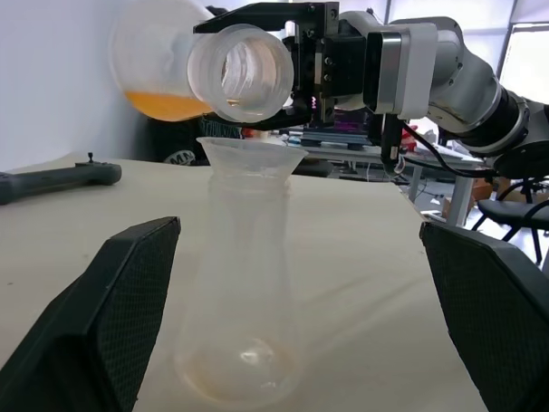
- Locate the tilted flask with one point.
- (x=198, y=62)
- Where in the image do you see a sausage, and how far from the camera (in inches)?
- This photo doesn't show any sausage.
